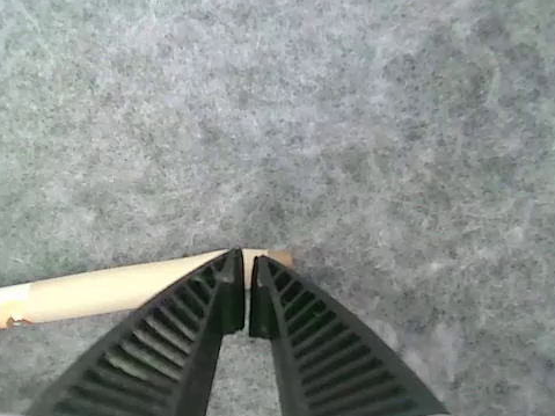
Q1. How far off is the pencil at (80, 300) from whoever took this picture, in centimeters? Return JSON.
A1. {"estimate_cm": 14.2}

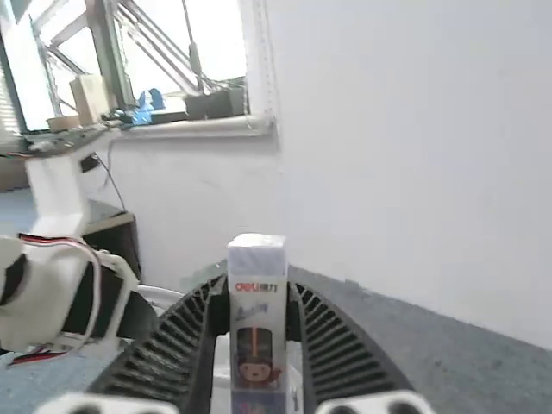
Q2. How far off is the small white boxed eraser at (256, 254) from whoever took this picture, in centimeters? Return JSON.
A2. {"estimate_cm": 11.5}

